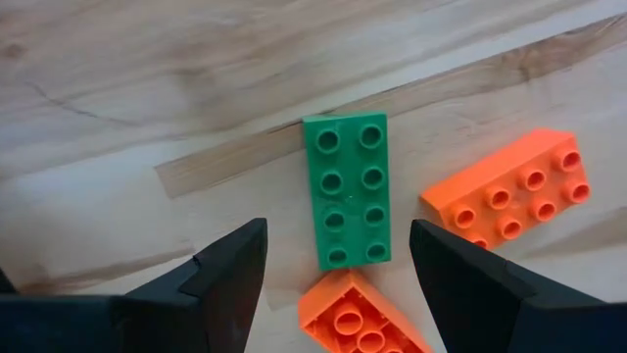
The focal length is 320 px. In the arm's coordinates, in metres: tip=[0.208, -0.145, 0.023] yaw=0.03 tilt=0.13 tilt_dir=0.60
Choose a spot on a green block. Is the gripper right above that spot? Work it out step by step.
Green block: pixel (350, 188)
Where the gripper would land: (334, 210)
Error right in the image ≈ 0.007 m
Error up in the image ≈ 0.009 m
Image right, in the arm's axes = (cos(yaw), sin(yaw)) = (cos(0.03), sin(0.03)) = (1.000, 0.030)
Image up, in the arm's axes = (-sin(yaw), cos(yaw)) = (-0.030, 1.000)
Move = error right × image right + error up × image up = 0.007 × (1.000, 0.030) + 0.009 × (-0.030, 1.000) = (0.007, 0.009) m
Goal = tip + move = (0.208, -0.145) + (0.007, 0.009) = (0.215, -0.136) m
Length of the move = √(0.007² + 0.009²) = 0.011 m
Lined up (within 0.02 m)? 0.011 < 0.02, so yes
